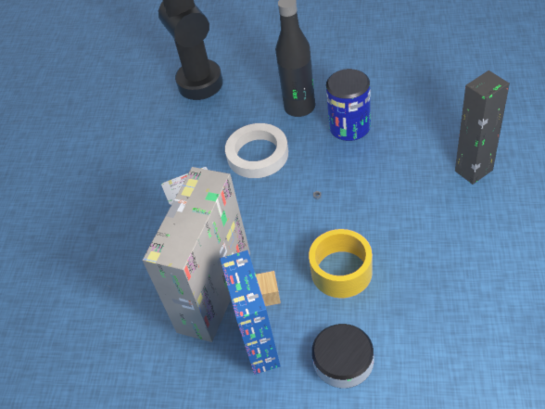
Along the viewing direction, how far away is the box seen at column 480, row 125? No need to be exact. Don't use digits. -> one hundred five centimetres
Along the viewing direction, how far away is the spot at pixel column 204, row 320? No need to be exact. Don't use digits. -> ninety-eight centimetres
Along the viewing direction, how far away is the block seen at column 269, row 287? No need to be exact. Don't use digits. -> one hundred three centimetres
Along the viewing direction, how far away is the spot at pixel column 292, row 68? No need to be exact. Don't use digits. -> one hundred twenty-one centimetres
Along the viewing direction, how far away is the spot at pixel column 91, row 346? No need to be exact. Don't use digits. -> one hundred five centimetres
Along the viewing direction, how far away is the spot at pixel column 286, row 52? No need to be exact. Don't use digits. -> one hundred nineteen centimetres
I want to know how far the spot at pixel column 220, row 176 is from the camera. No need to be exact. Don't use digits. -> ninety-six centimetres
